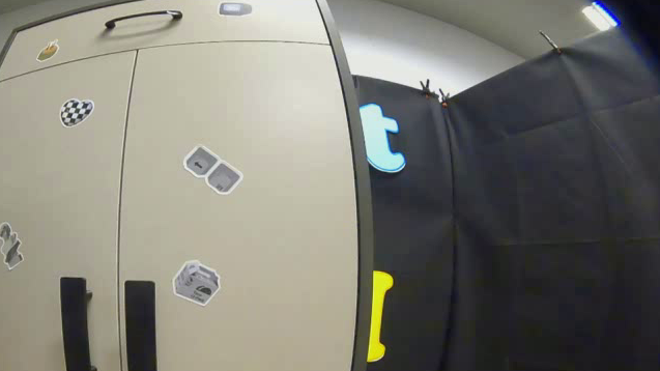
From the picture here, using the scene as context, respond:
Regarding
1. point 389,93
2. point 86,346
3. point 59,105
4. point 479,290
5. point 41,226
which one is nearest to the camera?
point 86,346

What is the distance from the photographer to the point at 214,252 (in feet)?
0.974

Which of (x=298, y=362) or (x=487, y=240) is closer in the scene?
(x=298, y=362)

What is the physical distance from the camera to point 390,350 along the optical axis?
945 millimetres

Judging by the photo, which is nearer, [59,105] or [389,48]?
[59,105]

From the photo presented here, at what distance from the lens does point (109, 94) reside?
321 mm

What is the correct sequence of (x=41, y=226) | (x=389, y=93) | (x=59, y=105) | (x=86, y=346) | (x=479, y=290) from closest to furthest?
(x=86, y=346) → (x=41, y=226) → (x=59, y=105) → (x=479, y=290) → (x=389, y=93)

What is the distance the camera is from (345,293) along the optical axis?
32.4 centimetres

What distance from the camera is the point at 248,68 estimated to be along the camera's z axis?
14.80 inches

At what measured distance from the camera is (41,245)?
247mm

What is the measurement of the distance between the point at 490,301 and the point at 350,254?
835 mm

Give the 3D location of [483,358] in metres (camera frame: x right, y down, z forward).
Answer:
(0.550, 0.553, 0.865)

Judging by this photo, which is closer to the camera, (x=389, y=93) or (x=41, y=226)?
(x=41, y=226)

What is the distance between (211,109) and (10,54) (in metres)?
0.374

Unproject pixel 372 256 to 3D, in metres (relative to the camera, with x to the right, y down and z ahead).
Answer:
(0.047, 0.081, 0.344)

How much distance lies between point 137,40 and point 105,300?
380 mm

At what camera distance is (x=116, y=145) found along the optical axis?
0.993ft

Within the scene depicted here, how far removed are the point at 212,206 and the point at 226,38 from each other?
261 mm

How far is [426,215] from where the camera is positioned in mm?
1107

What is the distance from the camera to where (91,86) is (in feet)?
1.046

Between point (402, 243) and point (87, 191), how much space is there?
934mm

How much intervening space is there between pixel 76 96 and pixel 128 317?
1.012 feet

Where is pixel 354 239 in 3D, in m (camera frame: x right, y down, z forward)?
(0.027, 0.062, 0.343)
